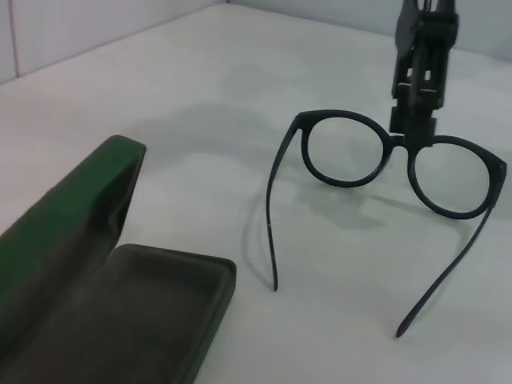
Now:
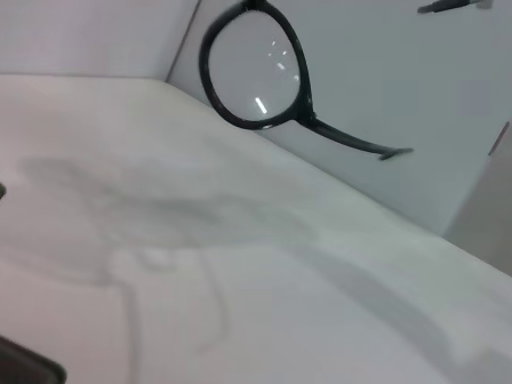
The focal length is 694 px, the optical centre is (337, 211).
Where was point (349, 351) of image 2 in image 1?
[453, 191]
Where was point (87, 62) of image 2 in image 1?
[157, 10]
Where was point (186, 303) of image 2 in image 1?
[306, 191]
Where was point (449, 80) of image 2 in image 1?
out of view
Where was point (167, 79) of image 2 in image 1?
out of view
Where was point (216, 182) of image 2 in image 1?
[300, 81]
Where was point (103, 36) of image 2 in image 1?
out of view
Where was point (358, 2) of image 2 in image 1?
out of view
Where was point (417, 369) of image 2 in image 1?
out of view
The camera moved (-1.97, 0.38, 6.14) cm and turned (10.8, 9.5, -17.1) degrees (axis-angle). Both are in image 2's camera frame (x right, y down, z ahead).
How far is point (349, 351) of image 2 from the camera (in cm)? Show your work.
Same point in image 1: (453, 191)
Lens distortion: small
Without the rotation = (453, 191) rotated by (-10.8, -9.5, 17.1) degrees = (320, 339)
Shift in x = 320 - 349 = -29 px
Pixels from centre = 320 - 337 = -17 px
Depth = (focal length · move right - pixels from centre · move ahead) / shift = (694 · (-1.97) - (-17) · 6.14) / (-29) = (-1367.18 - (-104.38)) / (-29) = -1262.8 / (-29) = 43.5 cm
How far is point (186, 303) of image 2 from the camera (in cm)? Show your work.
Same point in image 1: (306, 191)
Lens distortion: small
Without the rotation = (306, 191) rotated by (-10.8, -9.5, 17.1) degrees = (177, 296)
Shift in x = 177 - 186 = -9 px, too small to triangulate
Depth by eye ≈ 39.9 cm
